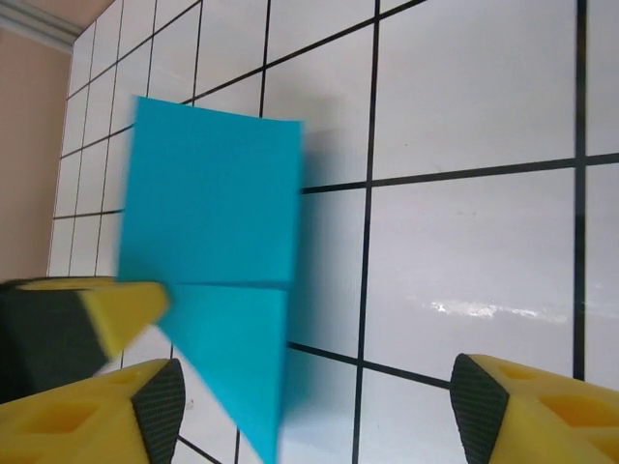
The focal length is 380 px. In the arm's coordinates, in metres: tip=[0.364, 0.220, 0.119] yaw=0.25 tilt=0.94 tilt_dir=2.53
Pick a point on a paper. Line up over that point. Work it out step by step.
Paper: pixel (213, 213)
Going straight down, the gripper lands at: (474, 344)
Offset right in the image ≈ -0.107 m
Offset up in the image ≈ 0.070 m
Image right, in the arm's axes = (cos(yaw), sin(yaw)) = (cos(0.25), sin(0.25)) = (0.969, 0.247)
Image up, in the arm's axes = (-sin(yaw), cos(yaw)) = (-0.247, 0.969)
Move = offset right · image right + offset up · image up = -0.107 · (0.969, 0.247) + 0.070 · (-0.247, 0.969) = (-0.121, 0.041) m
New position = tip + move = (0.364, 0.220) + (-0.121, 0.041) = (0.243, 0.261) m
Length of the move = √((-0.121)² + 0.041²) = 0.128 m
Lined up already (within 0.02 m)? 0.128 ≥ 0.02, so no
